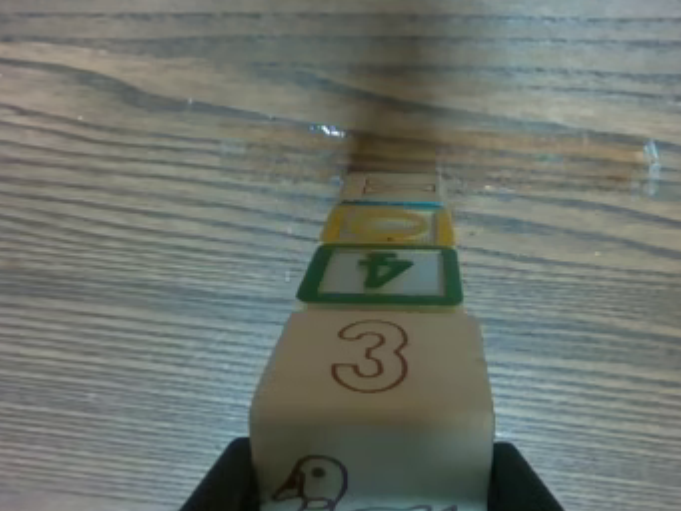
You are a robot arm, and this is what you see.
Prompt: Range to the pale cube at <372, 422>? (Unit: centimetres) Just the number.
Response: 7.9

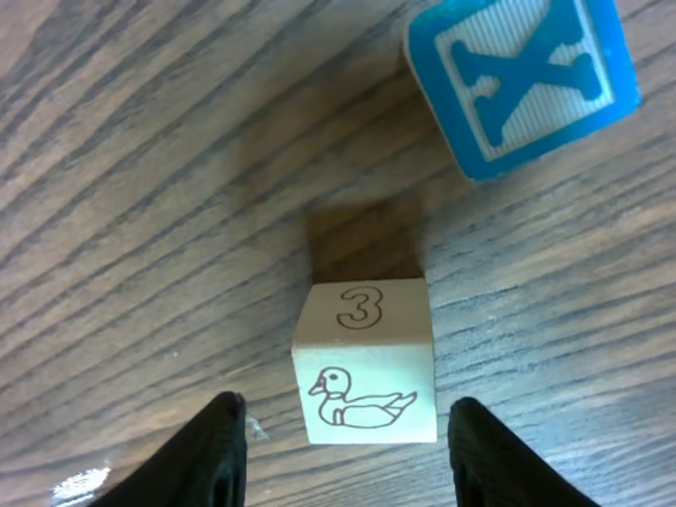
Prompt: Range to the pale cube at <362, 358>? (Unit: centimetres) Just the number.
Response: 9.6

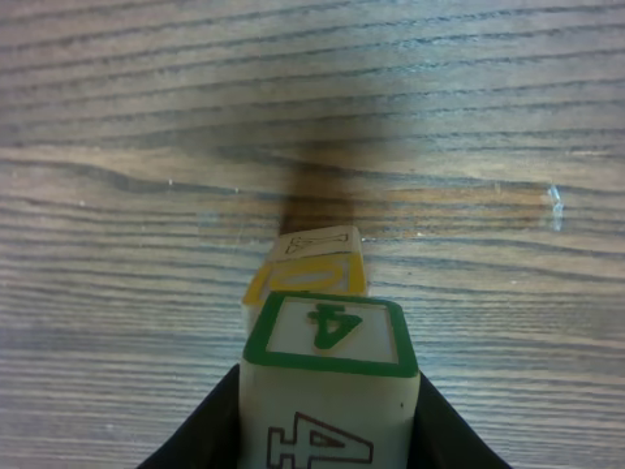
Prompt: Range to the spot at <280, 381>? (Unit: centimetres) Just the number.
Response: 7.2

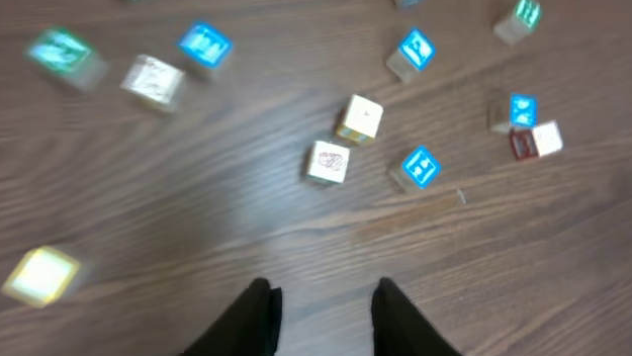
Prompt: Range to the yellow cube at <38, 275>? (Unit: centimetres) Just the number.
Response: 22.3

